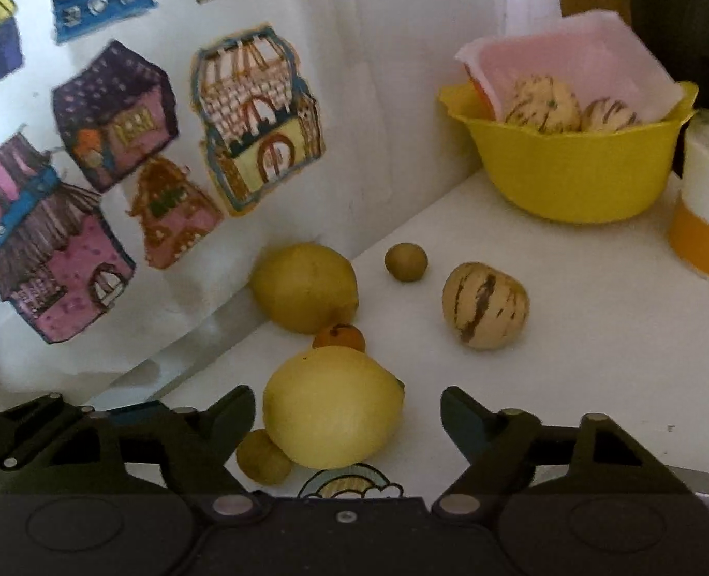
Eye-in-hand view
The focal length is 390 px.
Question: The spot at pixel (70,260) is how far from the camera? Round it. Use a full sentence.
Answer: Measured from the camera, the spot at pixel (70,260) is 16 centimetres away.

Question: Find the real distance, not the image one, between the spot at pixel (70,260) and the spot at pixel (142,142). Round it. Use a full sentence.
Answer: The direct distance between the spot at pixel (70,260) and the spot at pixel (142,142) works out to 7 centimetres.

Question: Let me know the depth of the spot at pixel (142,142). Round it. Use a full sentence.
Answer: The range from the camera to the spot at pixel (142,142) is 16 centimetres.

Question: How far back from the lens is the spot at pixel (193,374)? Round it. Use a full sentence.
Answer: The spot at pixel (193,374) has a depth from the camera of 24 centimetres.

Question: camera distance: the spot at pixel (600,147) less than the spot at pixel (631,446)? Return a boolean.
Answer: False

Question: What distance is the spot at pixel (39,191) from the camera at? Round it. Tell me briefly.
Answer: The depth of the spot at pixel (39,191) is 13 centimetres.

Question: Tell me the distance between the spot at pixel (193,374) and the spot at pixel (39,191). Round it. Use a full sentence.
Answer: The estimated distance from the spot at pixel (39,191) to the spot at pixel (193,374) is 16 centimetres.

